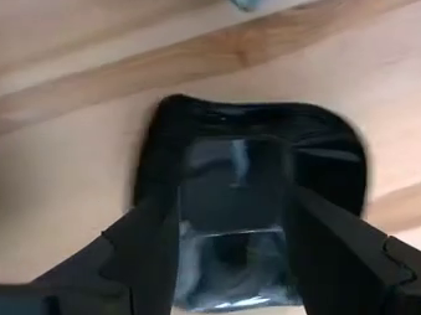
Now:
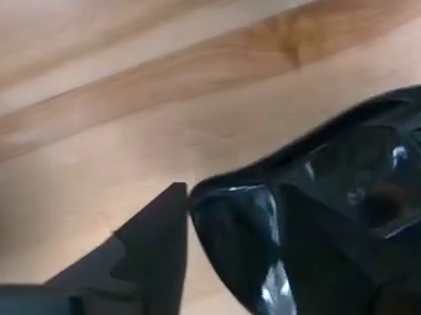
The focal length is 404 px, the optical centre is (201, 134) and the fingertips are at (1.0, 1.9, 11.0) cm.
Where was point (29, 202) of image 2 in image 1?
[22, 171]
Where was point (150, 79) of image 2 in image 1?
[131, 71]
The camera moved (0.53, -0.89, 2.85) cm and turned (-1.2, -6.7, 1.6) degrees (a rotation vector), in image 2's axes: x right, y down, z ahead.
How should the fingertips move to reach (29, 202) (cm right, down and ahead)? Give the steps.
Match in image 1: (22, 171)
Lens distortion: small
Without the rotation = (22, 171) rotated by (1.2, 6.7, -1.6) degrees = (77, 165)
Parallax in x = 77 − 29 = 48 px
Pixels from centre = 77 − 201 = -124 px
Depth = (focal length × move right − pixels from centre × move ahead) ÷ parallax = (404 × 0.53 − (-124) × 2.85) ÷ 48 = (214.12 − (-353.4)) ÷ 48 = 567.52 ÷ 48 = 11.8 cm
Right of the camera = (x − centre x) × depth ÷ focal length = (29 − 201) × 11.8 ÷ 404 = -5.0 cm
Down from the camera = (y − centre y) × depth ÷ focal length = (202 − 134) × 11.8 ÷ 404 = 2.0 cm
From the fingertips = (right, down, depth) − fingertips = (-5.0, 2.0, 11.8) − (1.0, 1.9, 11.0) = (-6.0, 0.1, 0.8) cm
Between the fingers? no
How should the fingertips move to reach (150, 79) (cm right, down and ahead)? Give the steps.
Match in image 1: (131, 71)
Lens distortion: small
Without the rotation = (131, 71) rotated by (1.2, 6.7, -1.6) degrees = (177, 65)
Parallax in x = 177 − 150 = 27 px
Pixels from centre = 177 − 201 = -24 px
Depth = (focal length × move right − pixels from centre × move ahead) ÷ parallax = (404 × 0.53 − (-24) × 2.85) ÷ 27 = (214.12 − (-68.4)) ÷ 27 = 282.52 ÷ 27 = 10.5 cm
Right of the camera = (x − centre x) × depth ÷ focal length = (150 − 201) × 10.5 ÷ 404 = -1.3 cm
Down from the camera = (y − centre y) × depth ÷ focal length = (79 − 134) × 10.5 ÷ 404 = -1.4 cm
From the fingertips = (right, down, depth) − fingertips = (-1.3, -1.4, 10.5) − (1.0, 1.9, 11.0) = (-2.3, -3.3, -0.5) cm
Between the fingers? no
